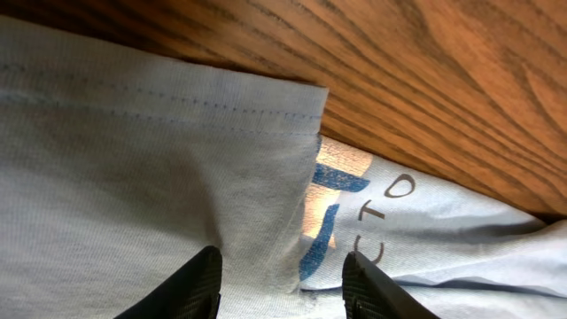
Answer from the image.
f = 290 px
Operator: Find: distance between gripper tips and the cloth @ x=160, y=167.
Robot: approximately 5 centimeters
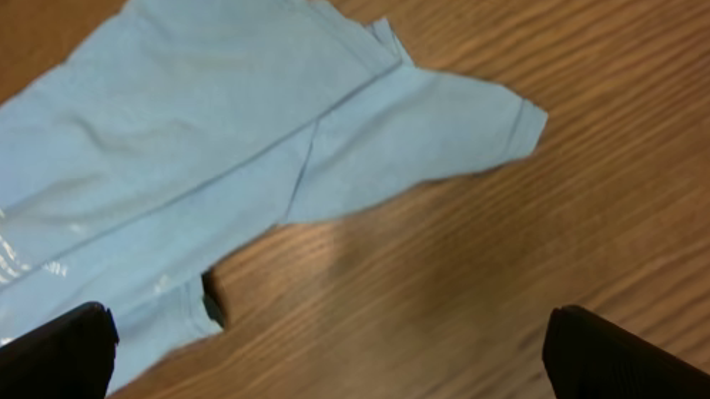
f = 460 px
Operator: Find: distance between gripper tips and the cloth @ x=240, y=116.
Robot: approximately 22 centimeters
